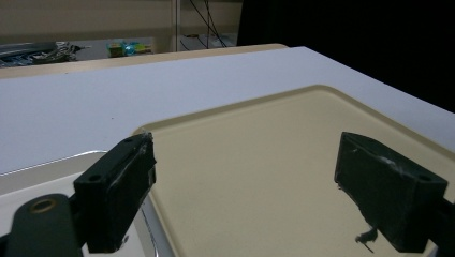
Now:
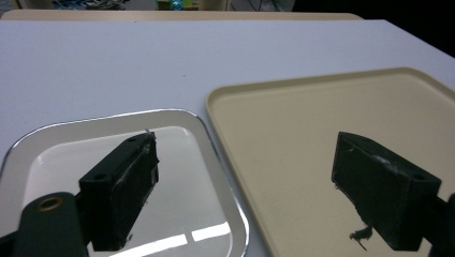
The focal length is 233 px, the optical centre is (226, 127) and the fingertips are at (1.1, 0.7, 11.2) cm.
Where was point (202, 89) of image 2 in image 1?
[129, 128]
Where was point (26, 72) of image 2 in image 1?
out of view
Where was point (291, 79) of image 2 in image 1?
[214, 108]
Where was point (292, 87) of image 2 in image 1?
[217, 114]
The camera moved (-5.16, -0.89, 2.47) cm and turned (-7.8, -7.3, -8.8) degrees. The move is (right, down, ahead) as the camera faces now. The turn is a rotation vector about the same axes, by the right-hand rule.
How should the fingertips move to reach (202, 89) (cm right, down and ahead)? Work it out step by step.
Same point in image 1: (129, 128)
Lens distortion: small
With the camera's turn undone = (129, 128) rotated by (7.8, 7.3, 8.8) degrees = (165, 85)
Disparity in x = 165 - 202 = -37 px
Pixels from centre = 165 - 226 = -61 px
Depth = (focal length * move right - pixels from centre * move ahead) / disparity = (233 * (-5.16) - (-61) * 2.47) / (-37) = (-1202.28 - (-150.67)) / (-37) = -1051.61 / (-37) = 28.4 cm
Right of the camera = (x - centre x) * depth / focal length = (202 - 226) * 28.4 / 233 = -2.9 cm
Down from the camera = (y - centre y) * depth / focal length = (89 - 127) * 28.4 / 233 = -4.6 cm
From the fingertips = (right, down, depth) - fingertips = (-2.9, -4.6, 28.4) - (1.1, 0.7, 11.2) = (-4.0, -5.3, 17.2) cm
Between the fingers? no
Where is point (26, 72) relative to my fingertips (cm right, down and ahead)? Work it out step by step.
Same point in image 1: out of view, so can't triangulate
Depth by eye ~ 24.5 cm
Right of the camera ~ -21.3 cm
Down from the camera ~ -5.9 cm
From the fingertips = (right, down, depth) - fingertips = (-21.3, -5.9, 24.5) - (1.1, 0.7, 11.2) = (-22.4, -6.6, 13.3) cm
Between the fingers? no
